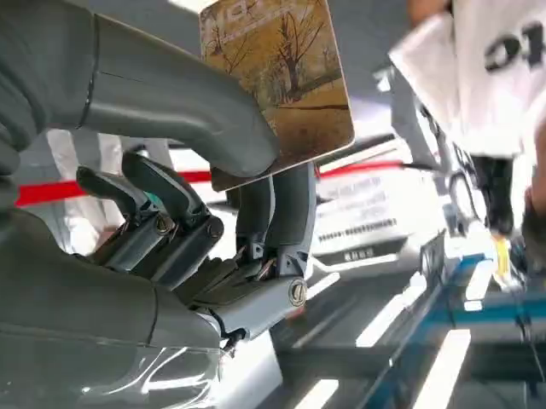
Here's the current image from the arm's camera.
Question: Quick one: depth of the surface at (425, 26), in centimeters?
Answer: 81.4 cm

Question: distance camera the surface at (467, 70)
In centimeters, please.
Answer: 77.7 cm

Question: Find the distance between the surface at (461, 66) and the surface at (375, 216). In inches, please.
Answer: 277.1 in

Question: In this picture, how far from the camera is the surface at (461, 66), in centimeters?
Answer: 78.7 cm

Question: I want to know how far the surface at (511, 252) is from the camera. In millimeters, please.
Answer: 1840 mm

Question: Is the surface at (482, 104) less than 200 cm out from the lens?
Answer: yes

